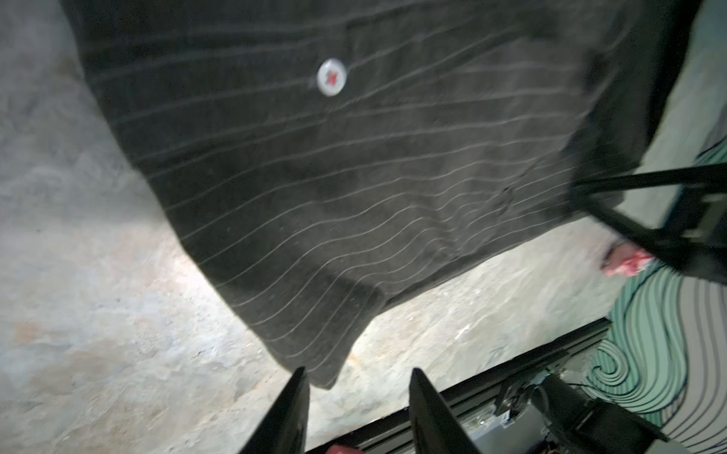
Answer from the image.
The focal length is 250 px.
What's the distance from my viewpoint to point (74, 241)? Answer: Close to 10.4 centimeters.
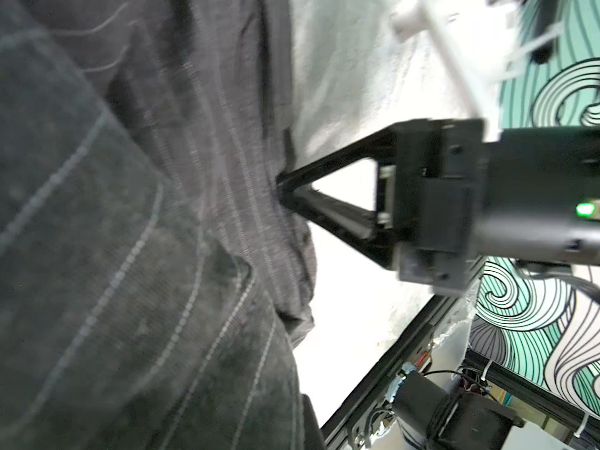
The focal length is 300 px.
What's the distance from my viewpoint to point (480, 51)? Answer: Close to 12.9 centimeters.
